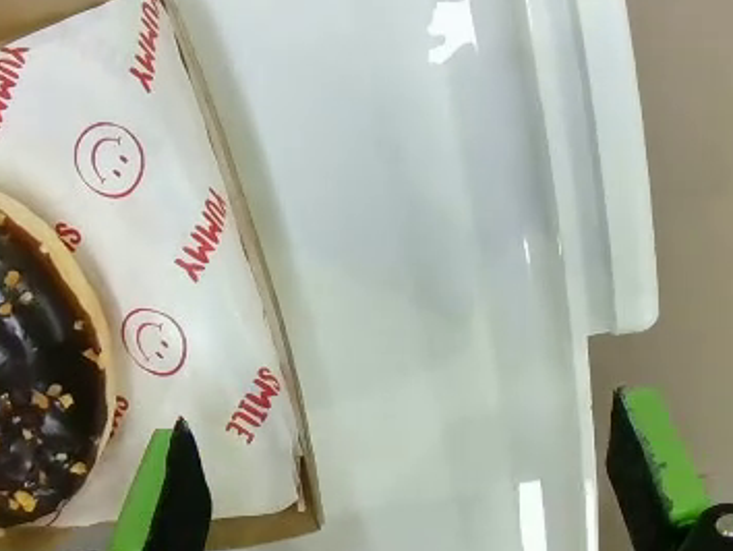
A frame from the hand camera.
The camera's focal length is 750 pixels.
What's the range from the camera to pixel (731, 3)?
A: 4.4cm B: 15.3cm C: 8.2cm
B

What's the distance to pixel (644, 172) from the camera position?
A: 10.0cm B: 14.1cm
B

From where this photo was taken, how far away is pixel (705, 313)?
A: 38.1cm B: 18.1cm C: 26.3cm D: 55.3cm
B

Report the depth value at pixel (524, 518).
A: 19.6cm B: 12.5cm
A

